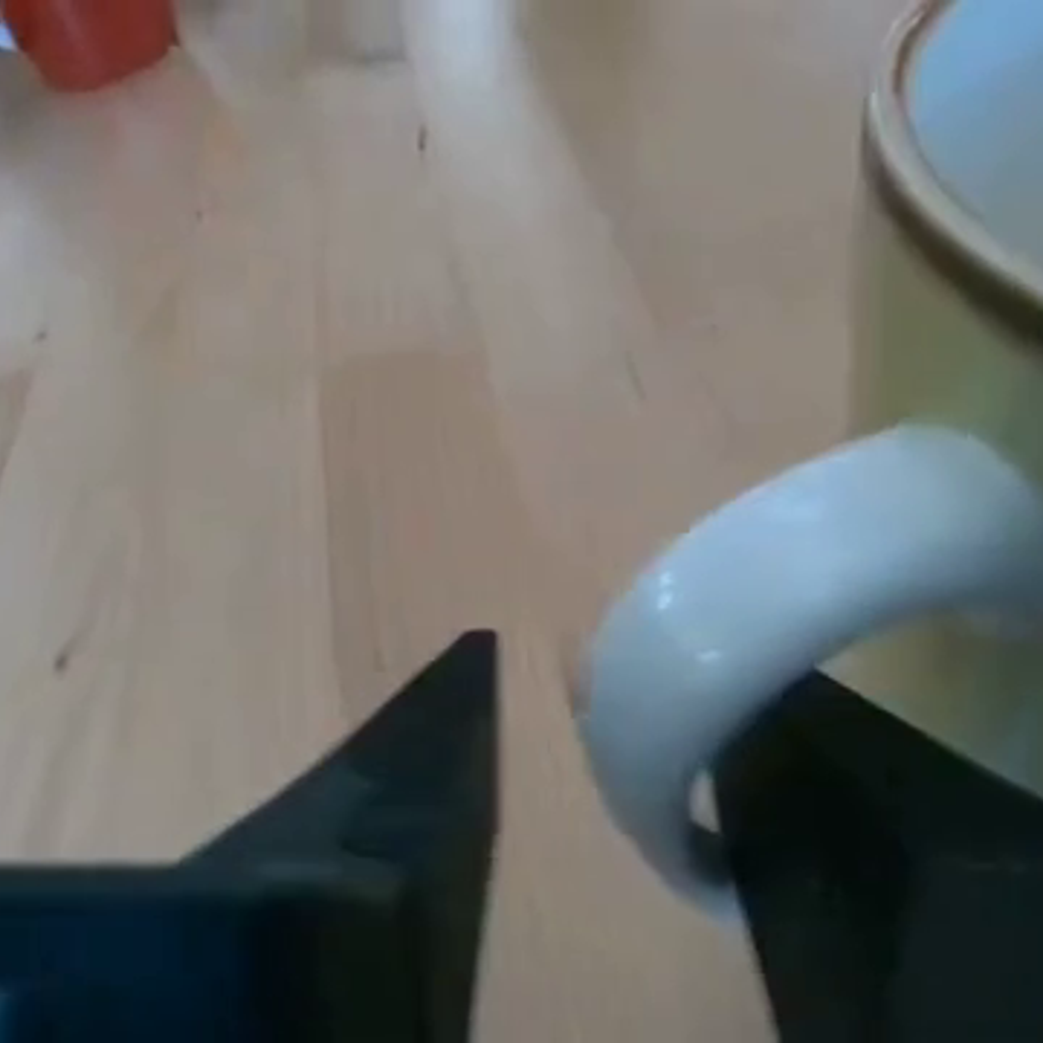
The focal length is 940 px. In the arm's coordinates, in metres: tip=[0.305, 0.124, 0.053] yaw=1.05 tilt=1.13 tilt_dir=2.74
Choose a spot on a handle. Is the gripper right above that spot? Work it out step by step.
Handle: at (737, 621)
Where the gripper would land: (663, 910)
Gap right in the picture ≈ 0.016 m
Gap up in the picture ≈ -0.015 m, after correcting for the viewing angle (in raw pixels, the point is above the landing spot)
Picture right, in the arm's axes = (cos(yaw), sin(yaw)) = (cos(1.05), sin(1.05)) = (0.498, 0.867)
Picture up, in the arm's axes = (-sin(yaw), cos(yaw)) = (-0.867, 0.498)
Move = gap right * picture right + gap up * picture up = 0.016 * (0.498, 0.867) + (-0.015) * (-0.867, 0.498) = (0.021, 0.006) m
Target = tip + move = (0.305, 0.124) + (0.021, 0.006) = (0.326, 0.130) m
Distance to move = sqrt(0.021^2 + 0.006^2) = 0.022 m
Lined up (within 0.02 m)? 0.022 >= 0.02, so no
